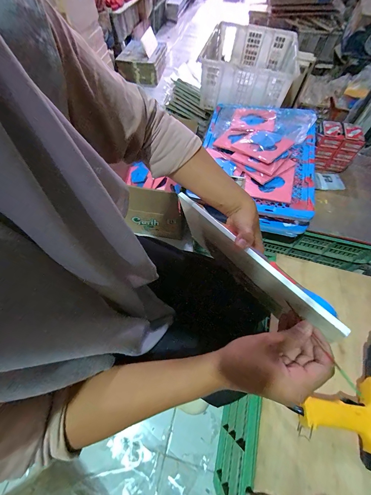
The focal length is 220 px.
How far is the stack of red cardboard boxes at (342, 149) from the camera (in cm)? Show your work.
Endpoints: (338, 122), (338, 173)
Real span ≈ 17.7 cm
Span in pixels = 173 − 122 = 51 px
Distance from the camera = focal length × real span ÷ span in pixels = 220 × 17.7 ÷ 51 = 76.4 cm
